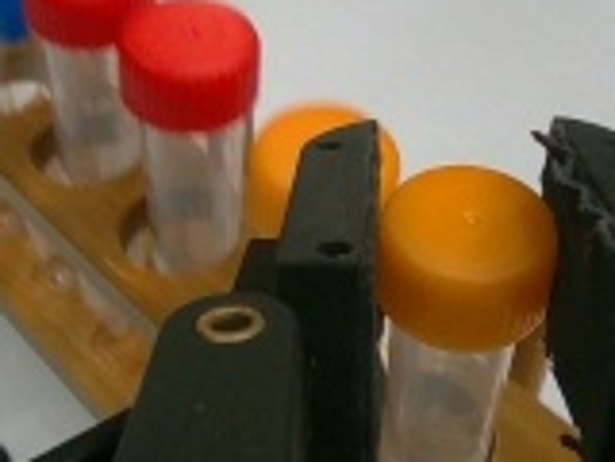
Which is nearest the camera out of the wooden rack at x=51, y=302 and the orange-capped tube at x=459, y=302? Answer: orange-capped tube
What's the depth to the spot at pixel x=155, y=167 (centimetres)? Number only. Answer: 13.3
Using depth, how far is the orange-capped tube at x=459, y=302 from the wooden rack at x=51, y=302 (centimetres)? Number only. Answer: 17.2
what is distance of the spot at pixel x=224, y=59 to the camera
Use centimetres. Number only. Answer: 12.0
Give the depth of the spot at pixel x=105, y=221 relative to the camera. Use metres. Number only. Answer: 0.159
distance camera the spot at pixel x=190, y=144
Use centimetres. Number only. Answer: 12.6
